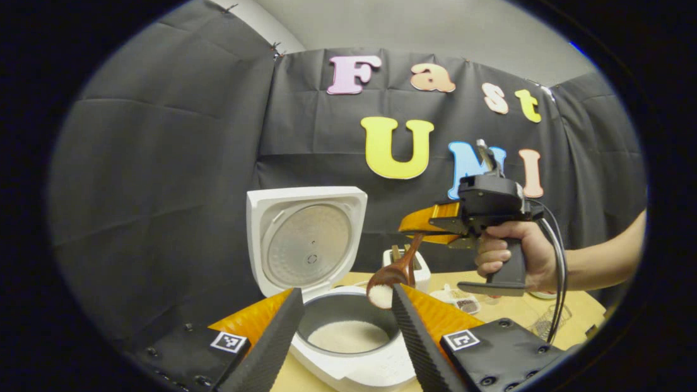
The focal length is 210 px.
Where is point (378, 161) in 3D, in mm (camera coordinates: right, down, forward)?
(139, -183, 923)

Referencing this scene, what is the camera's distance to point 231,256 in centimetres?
74.7

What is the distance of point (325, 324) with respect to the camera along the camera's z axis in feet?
1.34

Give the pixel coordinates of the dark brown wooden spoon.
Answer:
[391,275]

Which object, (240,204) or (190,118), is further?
(240,204)

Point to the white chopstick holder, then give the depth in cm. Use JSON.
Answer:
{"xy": [419, 272], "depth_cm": 52.9}

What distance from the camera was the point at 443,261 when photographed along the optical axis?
0.91m

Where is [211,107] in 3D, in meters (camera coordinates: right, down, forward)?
(-0.571, -0.431, 0.623)

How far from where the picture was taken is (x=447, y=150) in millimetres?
896

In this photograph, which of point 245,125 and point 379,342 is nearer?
point 379,342

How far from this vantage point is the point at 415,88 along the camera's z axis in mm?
901

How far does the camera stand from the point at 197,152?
0.60 meters

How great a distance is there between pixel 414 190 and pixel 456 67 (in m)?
0.93

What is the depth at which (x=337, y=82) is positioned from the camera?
0.94 m

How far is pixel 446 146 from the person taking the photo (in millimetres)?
895

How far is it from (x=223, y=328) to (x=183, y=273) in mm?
740

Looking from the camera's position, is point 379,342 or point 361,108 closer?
point 379,342

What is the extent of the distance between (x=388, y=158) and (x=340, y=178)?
247 millimetres

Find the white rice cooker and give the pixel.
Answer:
[344, 357]

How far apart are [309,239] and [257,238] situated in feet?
0.39
